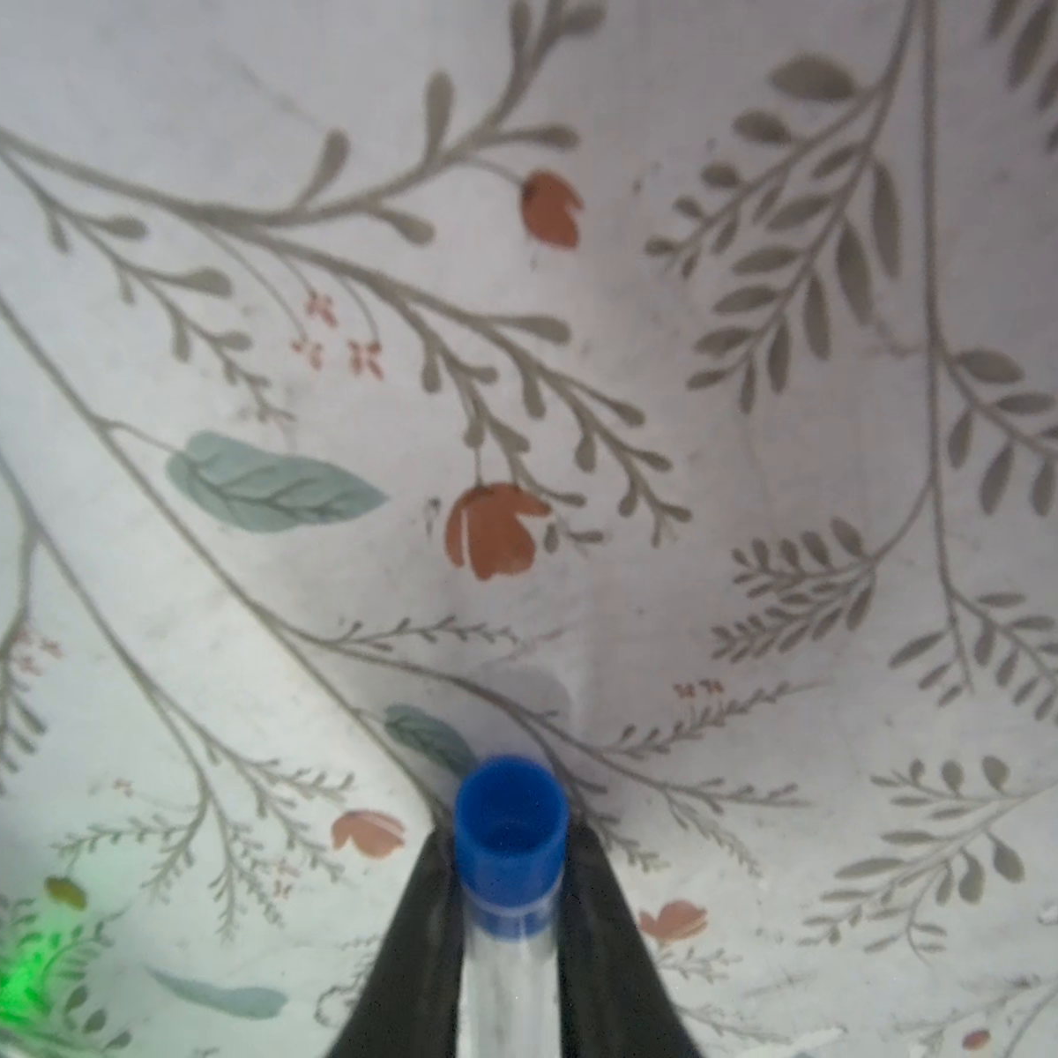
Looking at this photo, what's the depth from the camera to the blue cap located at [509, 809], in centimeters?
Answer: 8.4 centimeters
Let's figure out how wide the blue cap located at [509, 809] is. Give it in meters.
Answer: 0.015 meters
